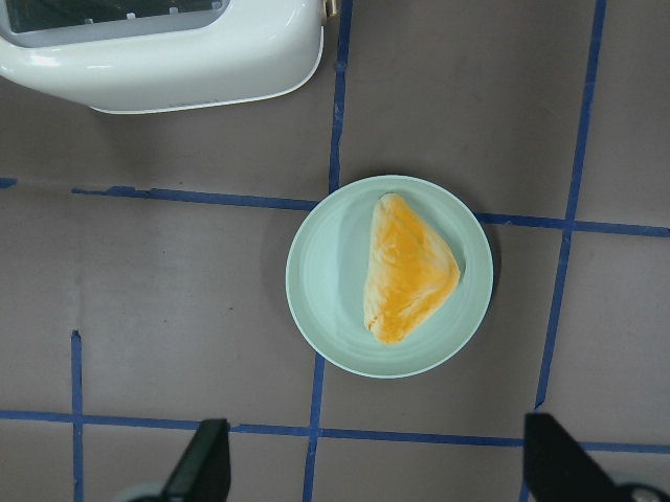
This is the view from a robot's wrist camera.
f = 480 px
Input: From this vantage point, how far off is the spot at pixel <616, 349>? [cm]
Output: 51.0 centimeters from the camera.
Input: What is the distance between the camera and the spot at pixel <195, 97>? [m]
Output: Roughly 0.397 meters.
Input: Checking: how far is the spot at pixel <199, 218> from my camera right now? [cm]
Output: I'd say 47.2 centimeters.
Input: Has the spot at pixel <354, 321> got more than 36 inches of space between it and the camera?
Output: No.
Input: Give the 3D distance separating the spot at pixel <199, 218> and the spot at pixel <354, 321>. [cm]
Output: I get 18.4 centimeters.
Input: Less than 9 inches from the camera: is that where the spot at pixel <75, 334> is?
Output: No.
